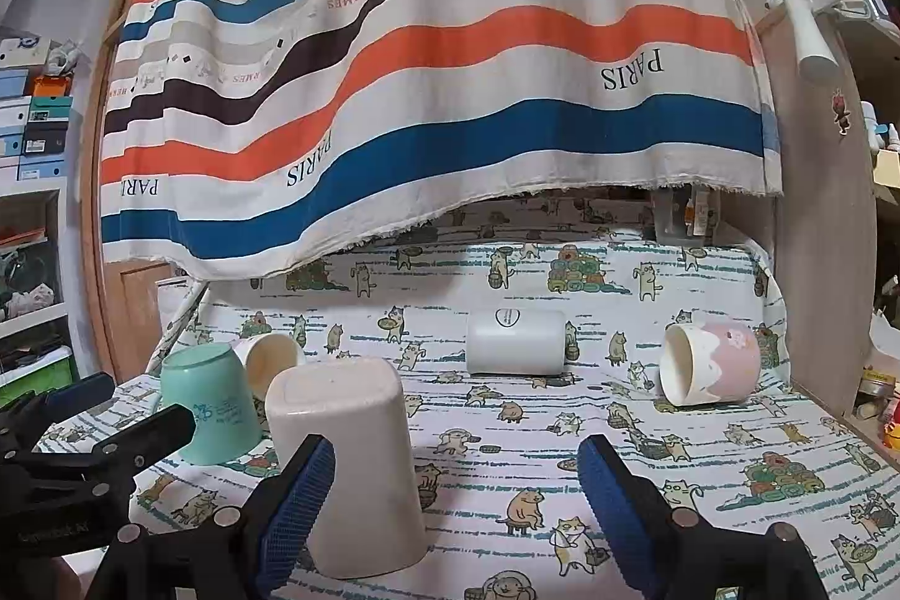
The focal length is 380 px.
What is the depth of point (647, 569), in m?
0.063
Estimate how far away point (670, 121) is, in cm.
34.8
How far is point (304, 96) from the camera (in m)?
0.454
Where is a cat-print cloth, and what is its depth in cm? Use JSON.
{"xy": [737, 514], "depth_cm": 17.9}
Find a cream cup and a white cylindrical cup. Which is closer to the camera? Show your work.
Cream cup: at (349, 468), depth ≈ 15.4 cm
White cylindrical cup: at (514, 340), depth ≈ 41.3 cm
Comparison: 15.4 < 41.3
Closer to the camera: cream cup
